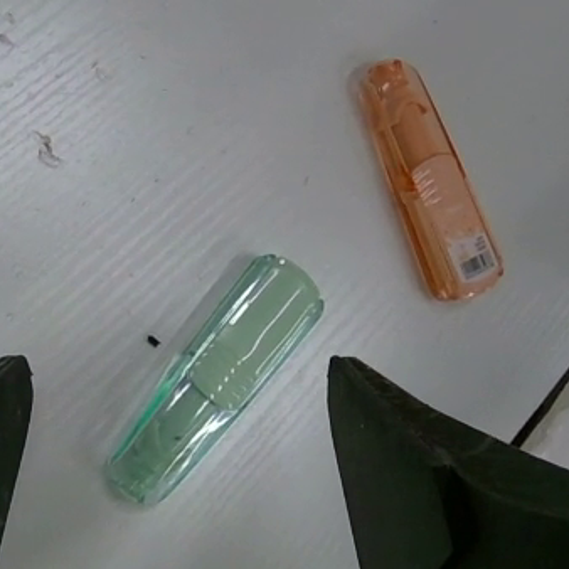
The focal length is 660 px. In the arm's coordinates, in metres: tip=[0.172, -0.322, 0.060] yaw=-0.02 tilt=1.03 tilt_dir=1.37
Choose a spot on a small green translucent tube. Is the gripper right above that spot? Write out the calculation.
Small green translucent tube: at (271, 307)
Spot straight below the gripper: (133, 371)
Offset right in the image ≈ 0.041 m
Offset up in the image ≈ 0.019 m
Image right, in the arm's axes = (cos(yaw), sin(yaw)) = (cos(-0.02), sin(-0.02)) = (1.000, -0.020)
Image up, in the arm's axes = (-sin(yaw), cos(yaw)) = (0.020, 1.000)
Move = offset right * image right + offset up * image up = 0.041 * (1.000, -0.020) + 0.019 * (0.020, 1.000) = (0.041, 0.018) m
Target = tip + move = (0.172, -0.322) + (0.041, 0.018) = (0.213, -0.304) m
Length of the move = sqrt(0.041^2 + 0.018^2) = 0.045 m
Lined up (within 0.02 m)? 0.045 >= 0.02, so no
